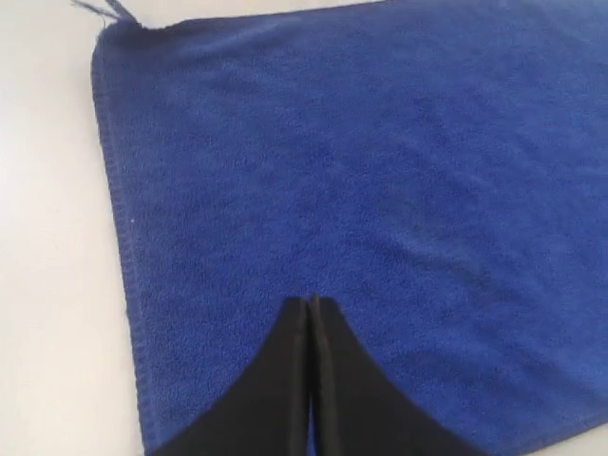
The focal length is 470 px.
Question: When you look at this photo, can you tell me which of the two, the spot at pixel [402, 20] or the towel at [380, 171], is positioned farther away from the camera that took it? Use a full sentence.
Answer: As for the spot at pixel [402, 20] and the towel at [380, 171], the farther away is the spot at pixel [402, 20].

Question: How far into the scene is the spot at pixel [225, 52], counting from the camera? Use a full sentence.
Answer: The camera is separated from the spot at pixel [225, 52] by 28.5 centimeters.

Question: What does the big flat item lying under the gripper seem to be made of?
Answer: Soft fabric, perhaps terry cloth or microfibre

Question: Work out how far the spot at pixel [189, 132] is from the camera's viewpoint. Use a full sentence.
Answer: From where the picture was taken, the spot at pixel [189, 132] is about 25.9 centimeters away.

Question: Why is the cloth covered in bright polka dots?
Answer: It isn't; the cloth is plain, with no dots on it.

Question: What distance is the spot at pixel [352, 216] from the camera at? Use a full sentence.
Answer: In camera coordinates, the spot at pixel [352, 216] has a depth of 25.0 centimeters.

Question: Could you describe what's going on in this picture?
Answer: A plain blue cloth, which looks like a towel, is spread mostly flat on a pale surface, with its top left corner slightly bunched up. The dark, pointed gripper reaches in from the bottom of the view, over the cloth. Nothing else is clearly lying on the cloth.

